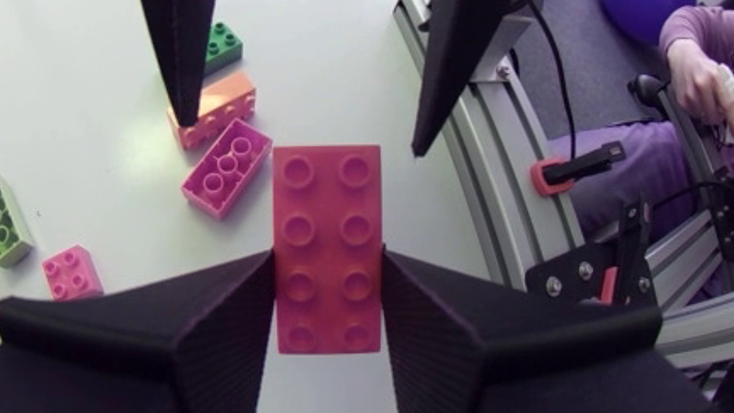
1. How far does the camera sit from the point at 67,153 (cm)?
It's 22.3 centimeters away.
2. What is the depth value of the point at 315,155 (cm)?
Roughly 10.8 centimeters.
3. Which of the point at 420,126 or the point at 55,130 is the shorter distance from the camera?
It's the point at 420,126.
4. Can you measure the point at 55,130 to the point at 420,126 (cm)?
approx 28.2 centimeters
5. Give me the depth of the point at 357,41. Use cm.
About 33.3 centimeters from the camera.
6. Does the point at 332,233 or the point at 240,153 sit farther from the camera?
Probably the point at 240,153.
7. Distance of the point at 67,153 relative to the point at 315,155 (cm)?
It's about 23.8 centimeters.
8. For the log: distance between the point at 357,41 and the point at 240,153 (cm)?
I'd say 16.2 centimeters.
